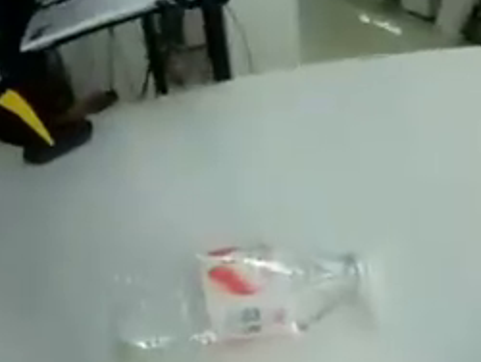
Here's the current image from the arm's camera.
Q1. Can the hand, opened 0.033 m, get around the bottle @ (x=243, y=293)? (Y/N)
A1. N.

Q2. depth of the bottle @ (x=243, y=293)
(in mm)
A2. 232 mm.

